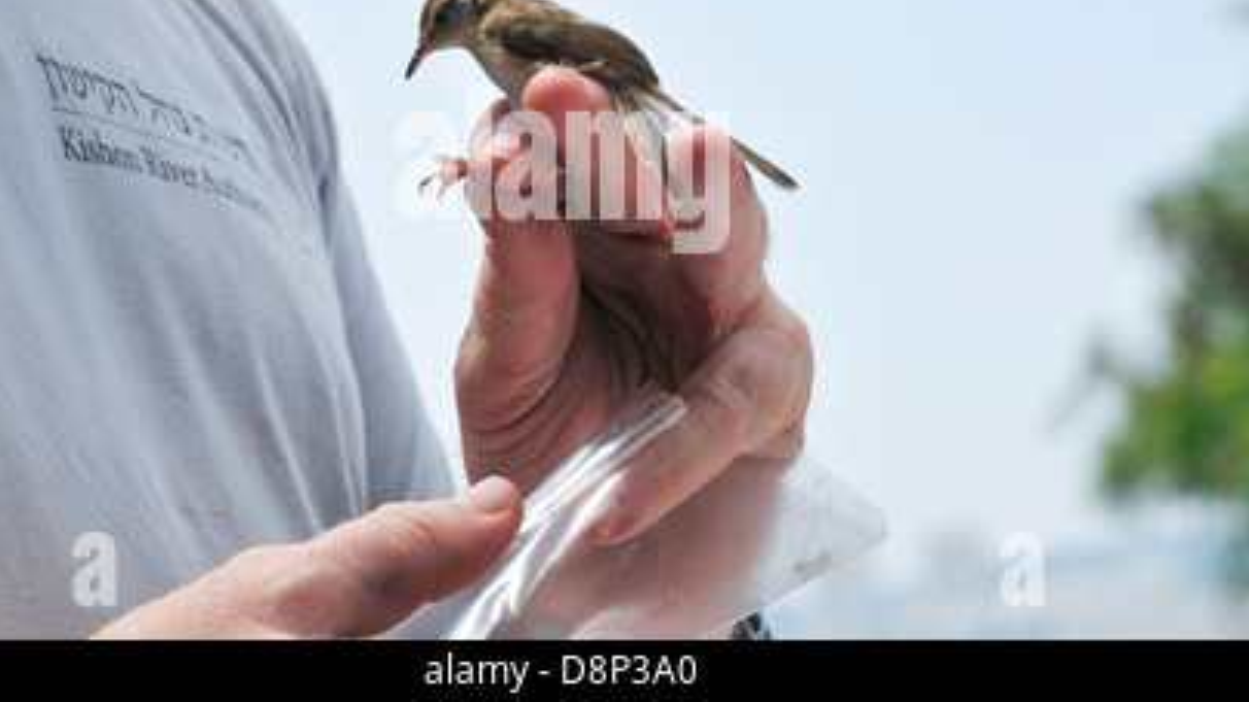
How far into the scene is pixel (112,502), counting from the camera? Use centimeters.

64.0cm

How far into the scene is the small brown bird located at (554,41), counting from the camera? Use centimeters.

63.3cm

How far into the scene is pixel (10,26), counting from the camera? Use centimeters.

69.4cm

How far into the scene is pixel (128,320), counting from the camera? Use centimeters.

68.5cm

